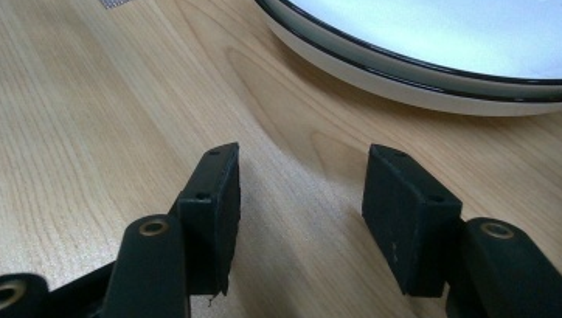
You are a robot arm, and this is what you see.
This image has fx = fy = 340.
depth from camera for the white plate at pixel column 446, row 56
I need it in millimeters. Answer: 139 millimeters
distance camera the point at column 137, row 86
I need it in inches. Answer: 5.5 inches
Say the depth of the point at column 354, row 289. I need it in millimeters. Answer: 101 millimeters
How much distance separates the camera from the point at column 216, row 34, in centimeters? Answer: 15.9 centimeters
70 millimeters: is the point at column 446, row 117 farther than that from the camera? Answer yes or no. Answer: yes
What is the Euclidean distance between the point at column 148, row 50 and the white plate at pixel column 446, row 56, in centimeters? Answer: 12.9 centimeters
